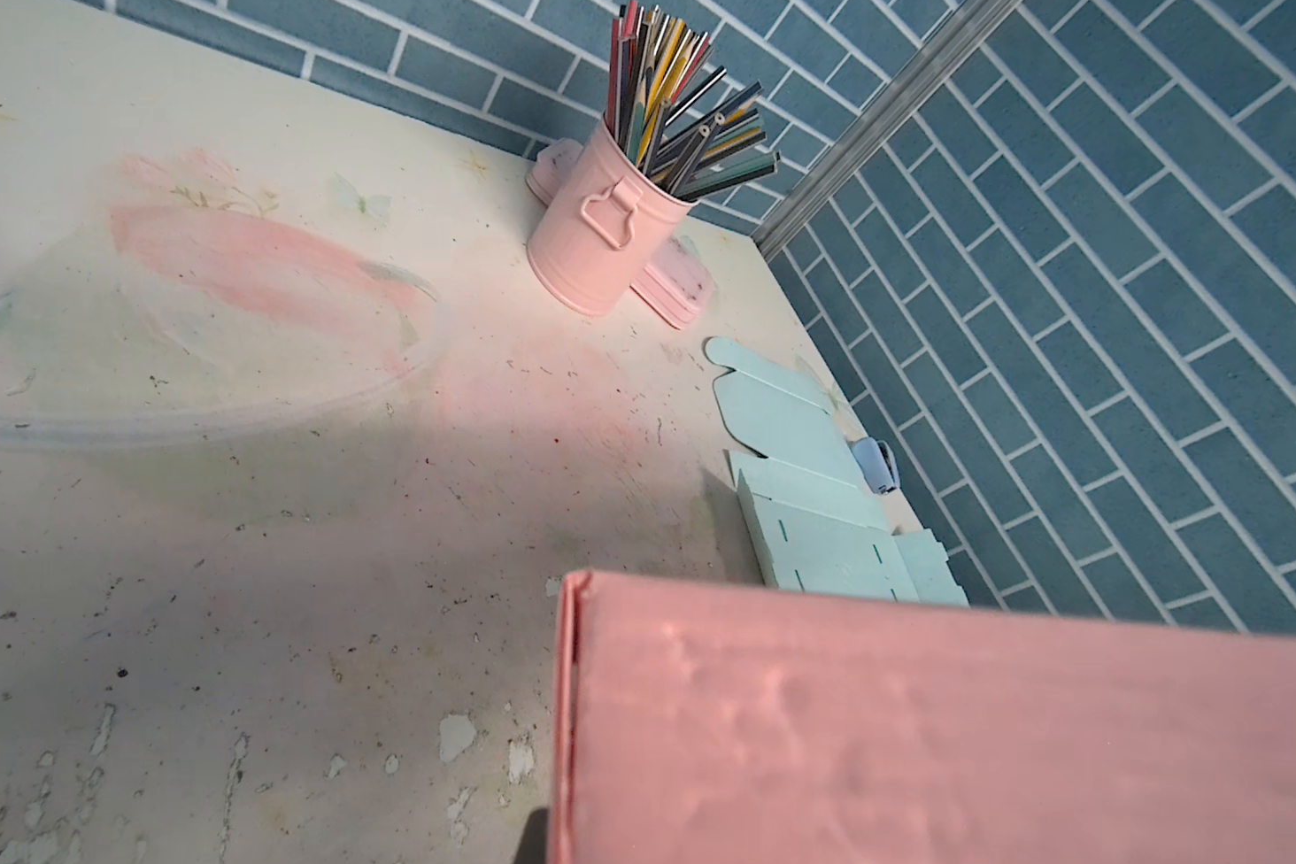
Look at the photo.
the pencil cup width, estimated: 11.3 cm
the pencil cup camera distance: 44.8 cm
